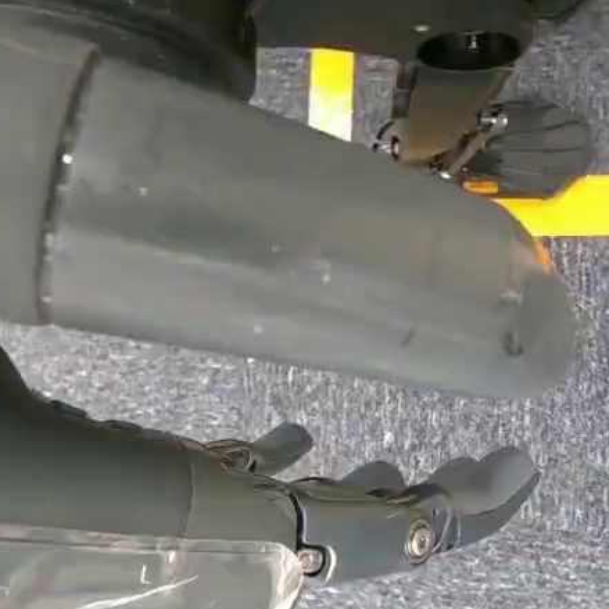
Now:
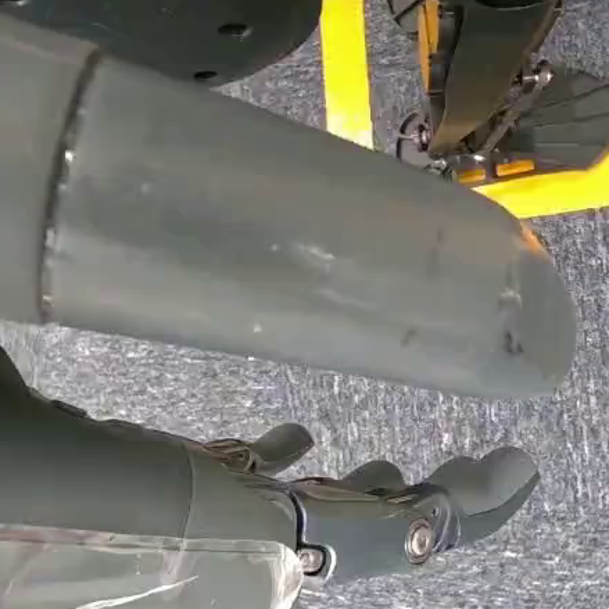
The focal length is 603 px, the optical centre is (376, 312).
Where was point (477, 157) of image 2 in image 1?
[444, 175]
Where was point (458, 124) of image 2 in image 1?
[423, 148]
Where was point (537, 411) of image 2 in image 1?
[475, 422]
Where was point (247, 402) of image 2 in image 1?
[204, 380]
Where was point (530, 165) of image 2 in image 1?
[495, 188]
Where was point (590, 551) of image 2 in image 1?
[508, 557]
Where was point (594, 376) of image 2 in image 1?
[530, 395]
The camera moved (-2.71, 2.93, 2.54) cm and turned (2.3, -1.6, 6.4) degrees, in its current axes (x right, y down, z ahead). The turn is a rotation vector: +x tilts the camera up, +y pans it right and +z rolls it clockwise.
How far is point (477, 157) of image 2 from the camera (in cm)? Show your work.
In image 1: (444, 175)
Lens distortion: small
Corrected for the turn = (444, 175) rotated by (-2.3, 1.6, -6.4) degrees = (446, 192)
Shift in y = 192 − 157 = 35 px
Pixels from centre = 192 − 312 = -120 px
Depth = (focal length × move down − pixels from centre × move ahead) ÷ shift = (603 × 2.93 − (-120) × 2.54) ÷ 35 = (1766.79 − (-304.8)) ÷ 35 = 2071.59 ÷ 35 = 59.2 cm
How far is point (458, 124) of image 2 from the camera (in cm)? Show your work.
In image 1: (423, 148)
Lens distortion: small
Corrected for the turn = (423, 148) rotated by (-2.3, 1.6, -6.4) degrees = (422, 168)
Shift in y = 168 − 124 = 44 px
Pixels from centre = 168 − 312 = -144 px
Depth = (focal length × move down − pixels from centre × move ahead) ÷ shift = (603 × 2.93 − (-144) × 2.54) ÷ 44 = (1766.79 − (-365.76)) ÷ 44 = 2132.55 ÷ 44 = 48.5 cm
